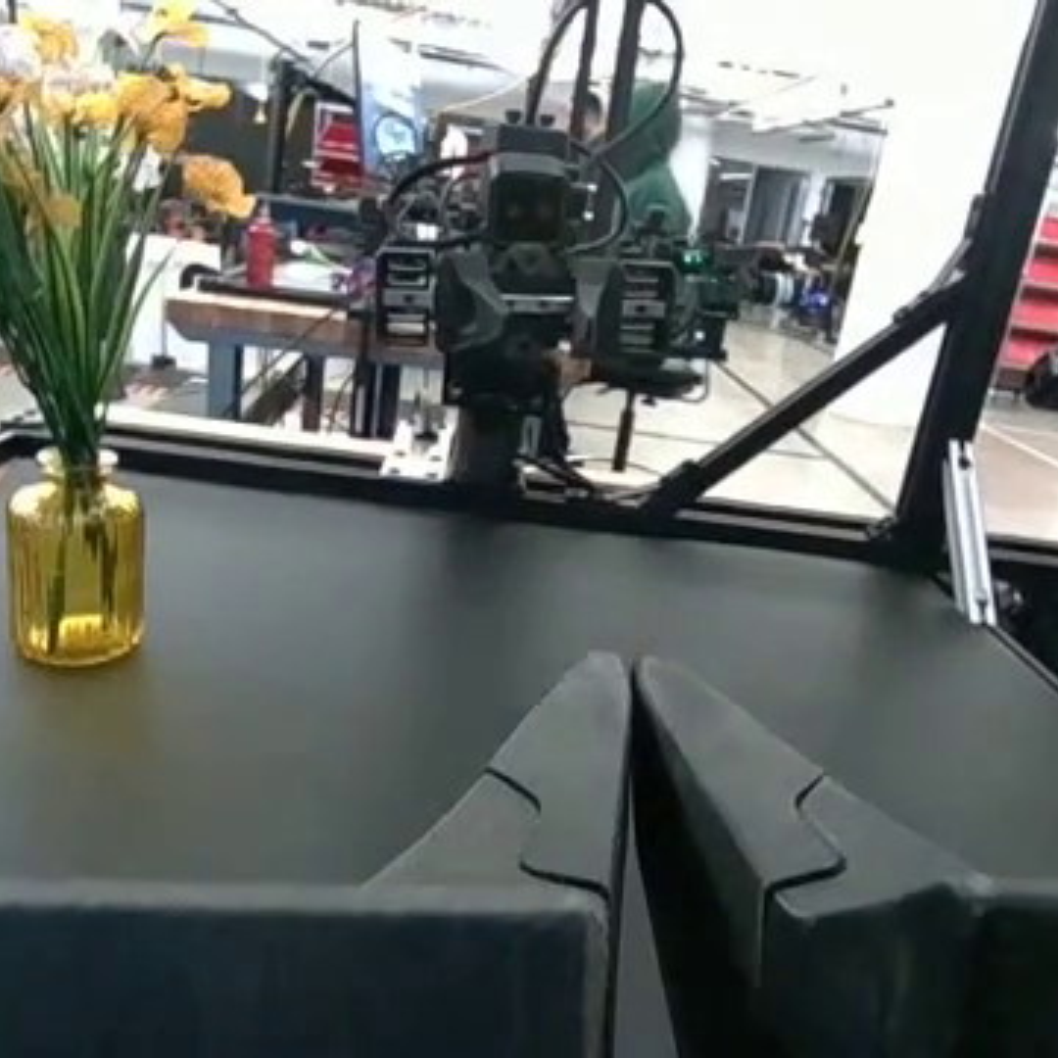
What length does the vase have?
=> 0.100 m
How far away from the viewer does the vase sit?
=> 0.452 m
